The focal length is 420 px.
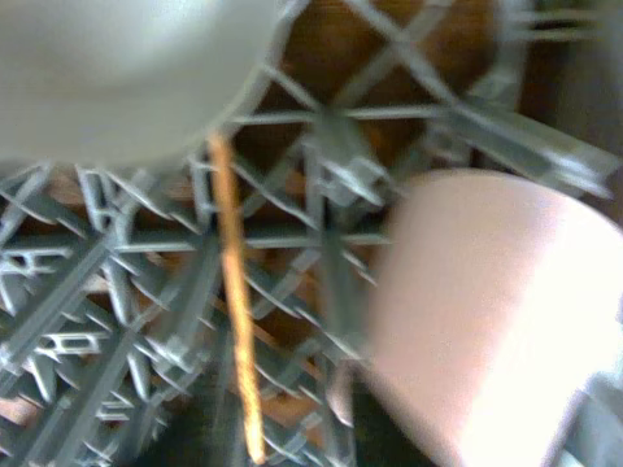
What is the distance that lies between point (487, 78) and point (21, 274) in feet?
0.754

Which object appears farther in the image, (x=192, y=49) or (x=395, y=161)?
(x=395, y=161)

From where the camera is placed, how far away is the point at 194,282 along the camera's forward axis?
15.4 cm

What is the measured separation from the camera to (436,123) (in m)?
0.174

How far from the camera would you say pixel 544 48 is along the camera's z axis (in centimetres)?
17.1

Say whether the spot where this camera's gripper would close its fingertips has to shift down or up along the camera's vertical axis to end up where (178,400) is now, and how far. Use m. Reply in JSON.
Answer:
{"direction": "down", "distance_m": 0.064}

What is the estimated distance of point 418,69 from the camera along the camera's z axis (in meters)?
0.165

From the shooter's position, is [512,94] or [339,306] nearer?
[339,306]

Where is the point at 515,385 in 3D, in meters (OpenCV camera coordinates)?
(0.056, 0.042, 0.118)

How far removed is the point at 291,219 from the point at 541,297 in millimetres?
107

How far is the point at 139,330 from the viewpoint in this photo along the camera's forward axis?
0.216 metres

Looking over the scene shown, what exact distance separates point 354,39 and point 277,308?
131mm

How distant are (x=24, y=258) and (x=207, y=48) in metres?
0.134

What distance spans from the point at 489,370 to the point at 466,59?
12.0 cm

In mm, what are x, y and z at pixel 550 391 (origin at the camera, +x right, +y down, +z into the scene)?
(66, 44, 120)

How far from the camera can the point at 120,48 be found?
0.509 feet

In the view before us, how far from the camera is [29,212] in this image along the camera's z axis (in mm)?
177

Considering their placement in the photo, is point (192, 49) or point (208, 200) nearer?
point (192, 49)

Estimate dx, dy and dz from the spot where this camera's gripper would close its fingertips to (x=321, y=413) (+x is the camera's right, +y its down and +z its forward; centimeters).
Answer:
(1.2, 6.7, 14.3)

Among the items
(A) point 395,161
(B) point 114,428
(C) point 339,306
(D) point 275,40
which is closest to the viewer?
(C) point 339,306

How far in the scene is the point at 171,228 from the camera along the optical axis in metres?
0.196

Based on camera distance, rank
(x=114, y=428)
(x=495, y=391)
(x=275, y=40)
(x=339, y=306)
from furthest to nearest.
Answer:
(x=114, y=428) → (x=275, y=40) → (x=339, y=306) → (x=495, y=391)

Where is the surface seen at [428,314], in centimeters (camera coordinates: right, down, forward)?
(3.5, 2.4, 12.8)

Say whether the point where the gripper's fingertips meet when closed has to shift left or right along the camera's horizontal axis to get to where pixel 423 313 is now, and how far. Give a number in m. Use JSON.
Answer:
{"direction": "right", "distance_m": 0.040}

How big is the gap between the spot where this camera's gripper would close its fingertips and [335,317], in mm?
43

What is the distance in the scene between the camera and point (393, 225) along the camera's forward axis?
6.19 inches

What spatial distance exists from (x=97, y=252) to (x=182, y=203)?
0.141ft
